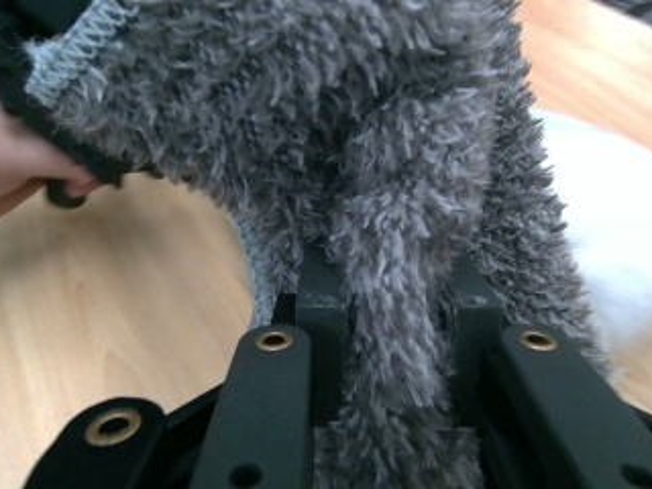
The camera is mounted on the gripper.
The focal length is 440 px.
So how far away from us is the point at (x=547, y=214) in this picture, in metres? 0.107 metres or so.
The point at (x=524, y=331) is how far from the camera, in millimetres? 73 millimetres, roughly.
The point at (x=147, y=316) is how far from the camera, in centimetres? 27.1 centimetres from the camera.
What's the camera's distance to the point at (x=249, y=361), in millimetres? It's roughly 67 millimetres from the lens.
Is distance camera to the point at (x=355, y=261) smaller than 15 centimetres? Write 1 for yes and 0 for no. 1
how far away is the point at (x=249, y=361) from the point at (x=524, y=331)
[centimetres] Approximately 4.5 centimetres.
